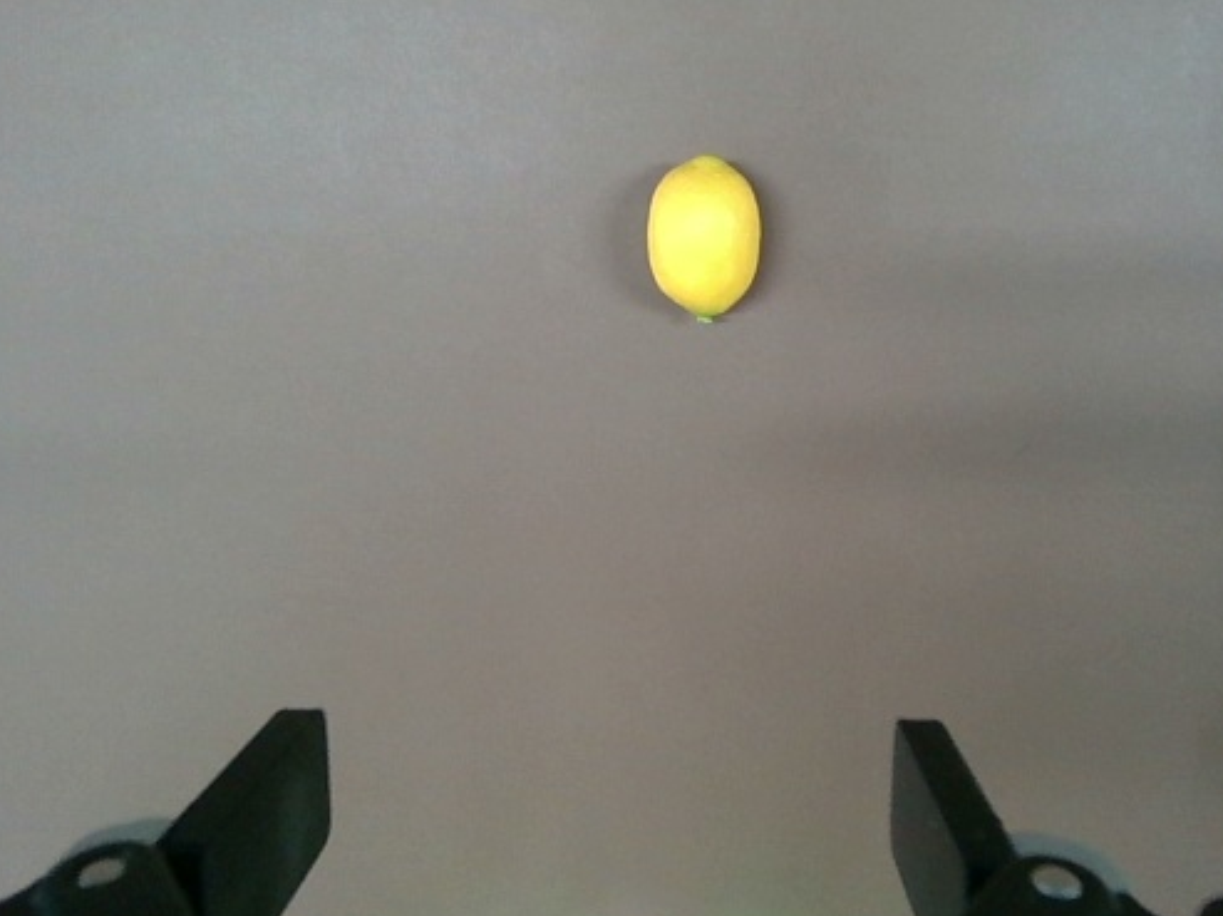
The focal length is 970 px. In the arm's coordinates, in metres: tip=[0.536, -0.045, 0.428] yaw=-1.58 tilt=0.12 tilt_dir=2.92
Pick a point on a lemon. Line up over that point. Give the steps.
Lemon: pixel (705, 207)
Spot straight below the gripper: (673, 362)
Offset right in the picture ≈ 0.020 m
Offset up in the picture ≈ 0.093 m
Picture right, in the arm's axes = (cos(yaw), sin(yaw)) = (cos(-1.58), sin(-1.58)) = (-0.009, -1.000)
Picture up, in the arm's axes = (-sin(yaw), cos(yaw)) = (1.000, -0.009)
Move = offset right * picture right + offset up * picture up = 0.020 * (-0.009, -1.000) + 0.093 * (1.000, -0.009) = (0.093, -0.021) m
New position = tip + move = (0.536, -0.045) + (0.093, -0.021) = (0.629, -0.066) m
Length of the move = sqrt(0.093^2 + (-0.021)^2) = 0.095 m
Lined up before the move (within 0.02 m)? 0.095 >= 0.02, so no
